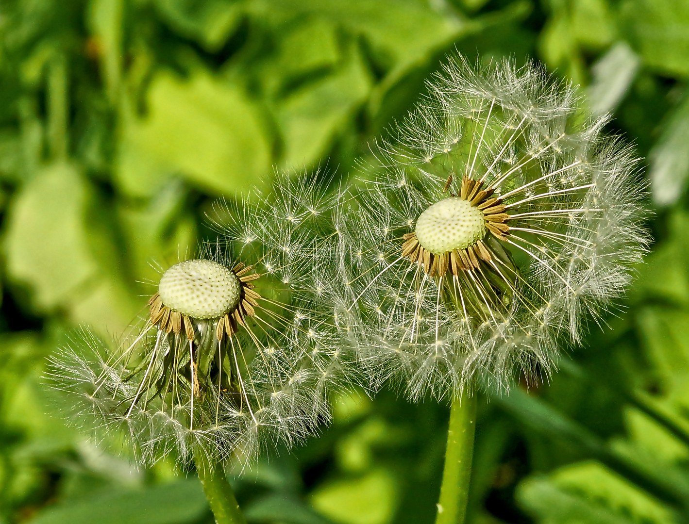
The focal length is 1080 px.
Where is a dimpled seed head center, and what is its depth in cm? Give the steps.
Pixel: (200, 289)
Edge pixels: (158, 286), (240, 292)
Size in the image = sqrt((240 - 158)**2 + (292 - 286)**2) = 82 px
Actual size ~ 1.0 cm
Depth = focal length * actual size / size in the image = 1080 * 1.0 / 82 = 13.2 cm
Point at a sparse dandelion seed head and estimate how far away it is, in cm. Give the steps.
Pixel: (224, 340)
Edge pixels: (129, 433), (342, 220)
Size in the image = sqrt((342 - 129)**2 + (433 - 220)**2) = 301 px
Actual size ~ 4.0 cm
Depth = focal length * actual size / size in the image = 1080 * 4.0 / 301 = 14.4 cm
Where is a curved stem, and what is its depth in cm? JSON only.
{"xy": [218, 492], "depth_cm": 13.4}
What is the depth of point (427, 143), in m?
0.154
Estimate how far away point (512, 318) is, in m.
0.136
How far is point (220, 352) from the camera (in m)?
0.136
